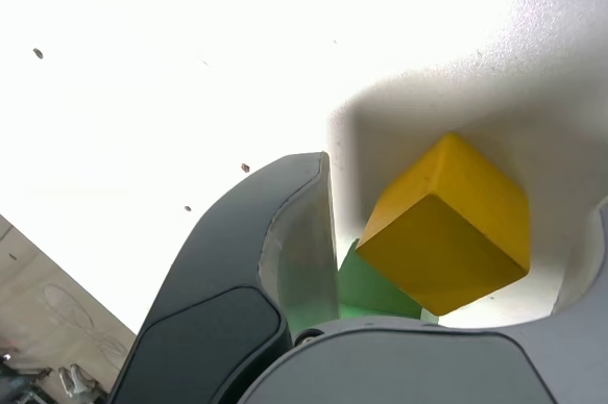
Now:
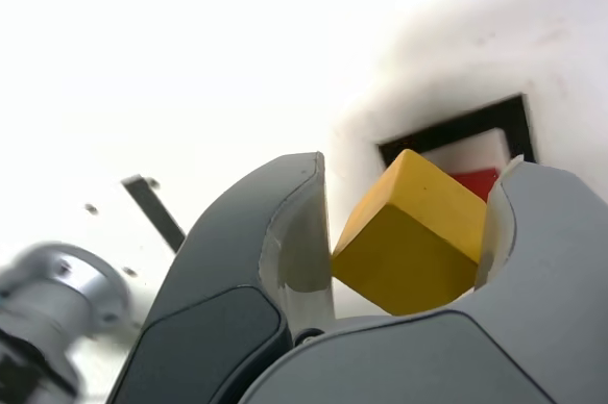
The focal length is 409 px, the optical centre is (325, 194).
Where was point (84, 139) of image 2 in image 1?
out of view
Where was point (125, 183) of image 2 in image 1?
out of view
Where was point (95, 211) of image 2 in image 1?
out of view
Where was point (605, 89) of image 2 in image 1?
out of view
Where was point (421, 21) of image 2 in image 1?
out of view
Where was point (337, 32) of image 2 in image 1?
out of view
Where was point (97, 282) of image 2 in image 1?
out of view
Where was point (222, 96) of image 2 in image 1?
out of view
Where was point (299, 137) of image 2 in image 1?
out of view
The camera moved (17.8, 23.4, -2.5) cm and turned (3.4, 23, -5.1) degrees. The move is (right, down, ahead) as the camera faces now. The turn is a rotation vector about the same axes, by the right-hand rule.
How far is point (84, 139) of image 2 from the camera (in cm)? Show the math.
Same point in image 1: out of view, so can't triangulate
Depth: about 29.6 cm
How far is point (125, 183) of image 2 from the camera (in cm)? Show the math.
Same point in image 1: out of view, so can't triangulate
Depth: about 31.2 cm
